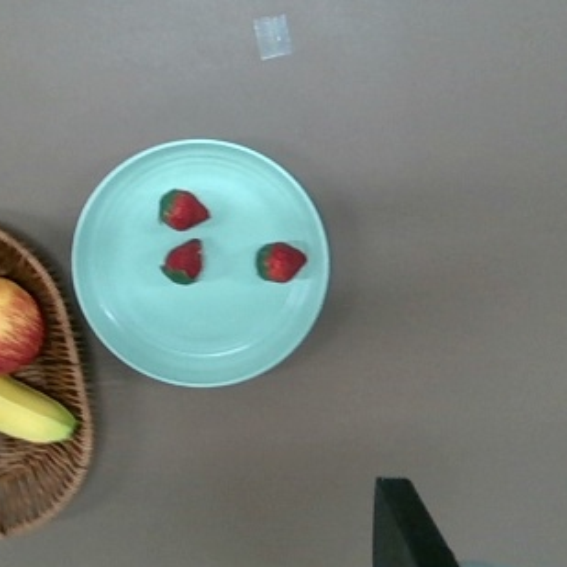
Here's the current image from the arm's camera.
If the two vertical halves of the frame changed places, would the part of the basket seen at column 28, row 483 be found to the left of the centre line?
no
Which side of the basket seen at column 28, row 483 would you tap to send it away from the middle of the picture, left or right?
right
